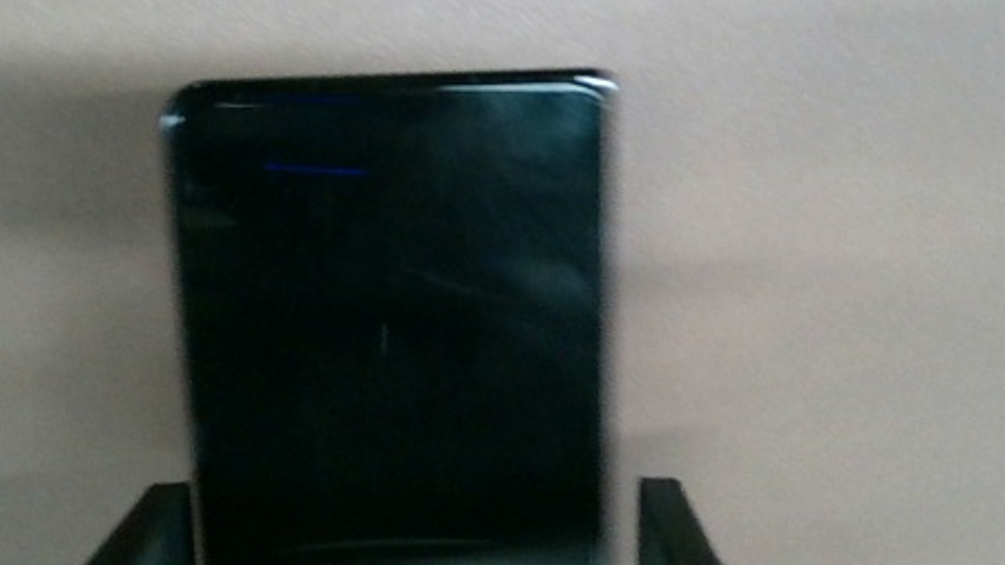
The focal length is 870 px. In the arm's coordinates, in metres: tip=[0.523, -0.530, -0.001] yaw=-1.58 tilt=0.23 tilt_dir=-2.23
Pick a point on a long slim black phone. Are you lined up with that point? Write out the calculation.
Long slim black phone: pixel (387, 347)
Going straight down, the gripper lands at: (419, 506)
Error right in the picture ≈ -0.005 m
Error up in the picture ≈ 0.040 m
Picture right, in the arm's axes = (cos(yaw), sin(yaw)) = (cos(-1.58), sin(-1.58)) = (-0.009, -1.000)
Picture up, in the arm's axes = (-sin(yaw), cos(yaw)) = (1.000, -0.009)
Move = error right × picture right + error up × picture up = -0.005 × (-0.009, -1.000) + 0.040 × (1.000, -0.009) = (0.040, 0.005) m
Target = tip + move = (0.523, -0.530) + (0.040, 0.005) = (0.563, -0.525) m
Distance to move = √(0.040² + 0.005²) = 0.040 m
Lined up (within 0.02 m)? 0.040 ≥ 0.02, so no
